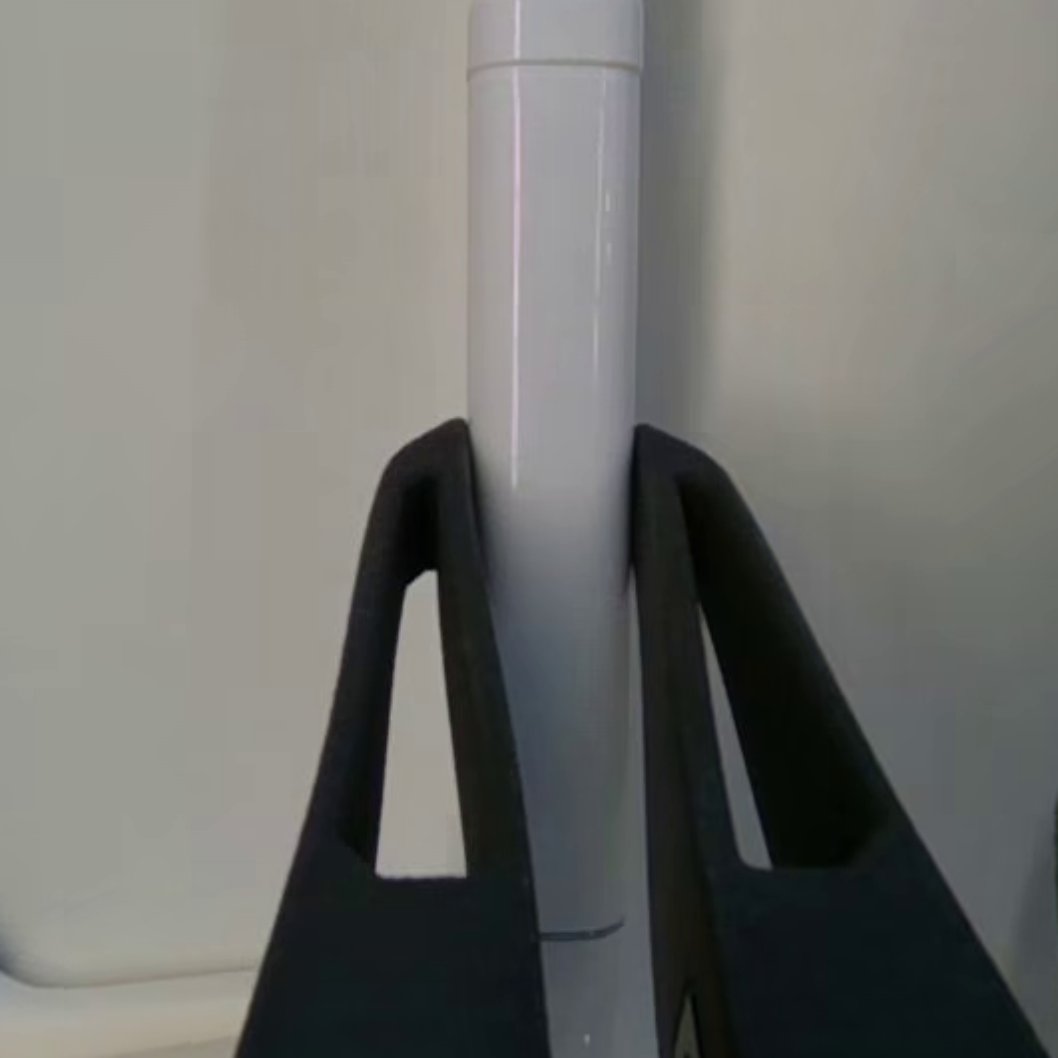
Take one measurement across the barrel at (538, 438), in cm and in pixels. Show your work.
Physical size ~ 1.5 cm
Edge pixels: (473, 438), (630, 438)
Size in pixels = 630 - 473 = 157 px
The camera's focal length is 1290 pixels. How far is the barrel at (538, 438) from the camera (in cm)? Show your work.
Distance = focal length * physical size / size in pixels = 1290 * 1.5 / 157 = 12.3 cm
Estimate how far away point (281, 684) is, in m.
0.178
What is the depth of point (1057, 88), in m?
0.131
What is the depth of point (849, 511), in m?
0.145
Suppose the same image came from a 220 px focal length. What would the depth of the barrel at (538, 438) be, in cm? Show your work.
Distance = focal length * physical size / size in pixels = 220 * 1.5 / 157 = 2.1 cm
